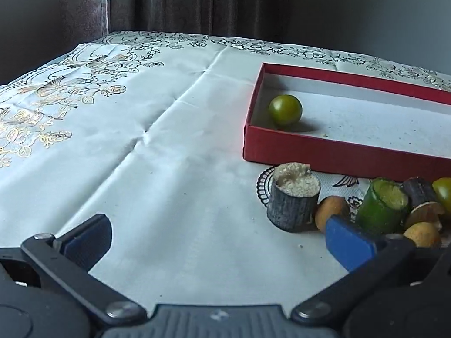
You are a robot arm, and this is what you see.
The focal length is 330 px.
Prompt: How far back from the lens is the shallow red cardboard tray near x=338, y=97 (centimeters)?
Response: 40.5 cm

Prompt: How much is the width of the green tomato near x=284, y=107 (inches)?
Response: 1.3 in

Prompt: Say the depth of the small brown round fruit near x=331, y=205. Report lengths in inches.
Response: 7.9 in

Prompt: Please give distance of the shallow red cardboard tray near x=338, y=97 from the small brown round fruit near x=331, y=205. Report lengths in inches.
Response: 9.5 in

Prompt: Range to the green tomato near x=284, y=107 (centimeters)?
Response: 31.6 cm

